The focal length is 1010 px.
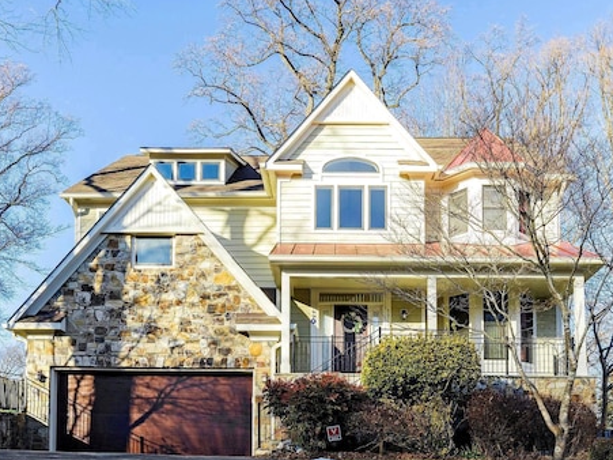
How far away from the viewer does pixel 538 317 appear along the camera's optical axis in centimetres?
2246

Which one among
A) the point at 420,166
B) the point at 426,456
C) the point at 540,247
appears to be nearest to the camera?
the point at 540,247

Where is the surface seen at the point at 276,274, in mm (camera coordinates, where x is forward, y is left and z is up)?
(22134, 654, -969)

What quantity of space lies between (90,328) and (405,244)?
21.7ft

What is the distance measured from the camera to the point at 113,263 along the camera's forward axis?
20.7m

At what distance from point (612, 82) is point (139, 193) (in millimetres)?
11691

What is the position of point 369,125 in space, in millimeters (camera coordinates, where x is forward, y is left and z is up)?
(22492, -1400, 2328)

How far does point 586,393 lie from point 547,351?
207 centimetres

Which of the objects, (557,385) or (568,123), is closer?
(568,123)

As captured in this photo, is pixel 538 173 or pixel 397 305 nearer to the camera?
pixel 538 173

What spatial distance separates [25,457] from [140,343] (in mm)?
6212

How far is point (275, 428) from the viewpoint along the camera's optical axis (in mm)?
19800

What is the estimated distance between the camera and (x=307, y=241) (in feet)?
72.4

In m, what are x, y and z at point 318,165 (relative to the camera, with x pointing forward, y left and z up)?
(22.37, -0.27, 1.43)

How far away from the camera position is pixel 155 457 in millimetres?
16147

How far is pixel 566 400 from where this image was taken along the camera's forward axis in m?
13.0

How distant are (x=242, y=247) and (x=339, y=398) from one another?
6498 mm

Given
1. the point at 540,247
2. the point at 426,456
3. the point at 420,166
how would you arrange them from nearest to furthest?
1. the point at 540,247
2. the point at 426,456
3. the point at 420,166

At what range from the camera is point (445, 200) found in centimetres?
2121

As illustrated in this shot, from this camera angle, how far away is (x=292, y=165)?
72.4 feet

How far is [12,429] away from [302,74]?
58.2 ft

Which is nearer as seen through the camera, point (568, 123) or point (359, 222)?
point (568, 123)

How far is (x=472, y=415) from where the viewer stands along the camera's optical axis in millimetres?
18078
